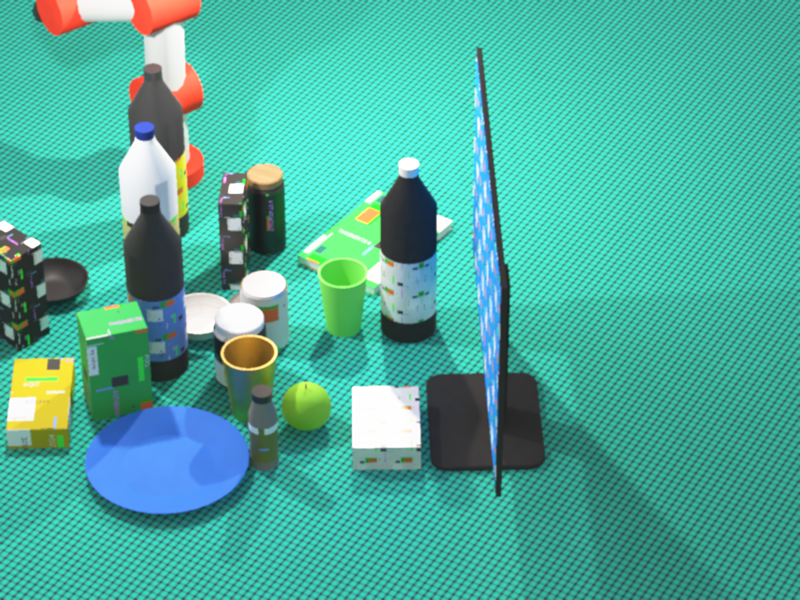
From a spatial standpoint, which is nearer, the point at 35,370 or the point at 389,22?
the point at 35,370

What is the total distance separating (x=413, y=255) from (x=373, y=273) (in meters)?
0.232

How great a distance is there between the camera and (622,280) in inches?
173.92

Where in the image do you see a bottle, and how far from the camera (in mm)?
[263, 430], 4001 mm

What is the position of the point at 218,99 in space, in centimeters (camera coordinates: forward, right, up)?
(483.6, -32.0, 35.3)

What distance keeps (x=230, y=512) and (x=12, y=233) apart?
592mm

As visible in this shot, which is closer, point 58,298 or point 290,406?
point 290,406

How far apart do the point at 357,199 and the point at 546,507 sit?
82.1cm

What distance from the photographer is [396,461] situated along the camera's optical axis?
4041mm

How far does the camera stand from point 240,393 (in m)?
4.092

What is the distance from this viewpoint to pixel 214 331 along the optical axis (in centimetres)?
415.3

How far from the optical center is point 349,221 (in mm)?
4519

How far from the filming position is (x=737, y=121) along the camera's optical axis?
4.781 metres

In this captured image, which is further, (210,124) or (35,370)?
(210,124)

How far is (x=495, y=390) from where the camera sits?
3.776m

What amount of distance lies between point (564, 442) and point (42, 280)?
0.846m

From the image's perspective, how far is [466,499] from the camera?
3.999 metres

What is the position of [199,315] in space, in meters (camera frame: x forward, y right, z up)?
(4.336, -0.317, -0.024)
